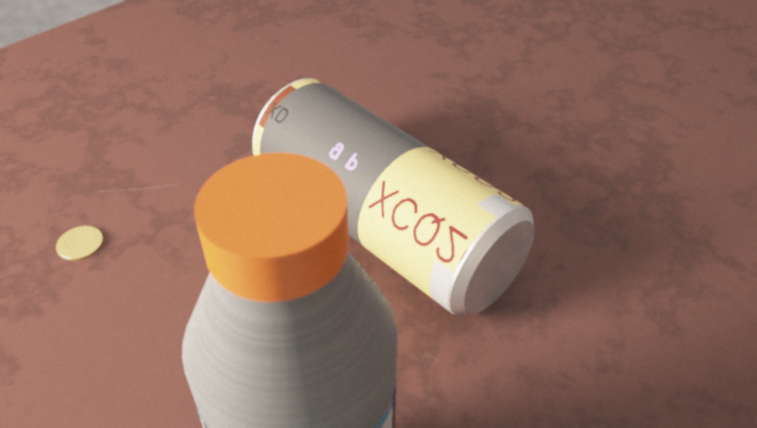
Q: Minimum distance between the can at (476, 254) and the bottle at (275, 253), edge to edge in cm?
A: 6.1 centimetres
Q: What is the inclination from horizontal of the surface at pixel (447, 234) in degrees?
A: 38°
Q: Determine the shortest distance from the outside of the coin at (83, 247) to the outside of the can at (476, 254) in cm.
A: 8.0 centimetres
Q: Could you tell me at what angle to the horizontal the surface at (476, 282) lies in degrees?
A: 90°
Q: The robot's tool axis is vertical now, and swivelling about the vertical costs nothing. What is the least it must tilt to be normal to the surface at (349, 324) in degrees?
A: 67°
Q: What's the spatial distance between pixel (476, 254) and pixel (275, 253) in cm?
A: 14.9 centimetres
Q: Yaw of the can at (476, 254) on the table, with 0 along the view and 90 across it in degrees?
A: 45°
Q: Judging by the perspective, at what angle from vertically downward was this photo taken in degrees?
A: 45°
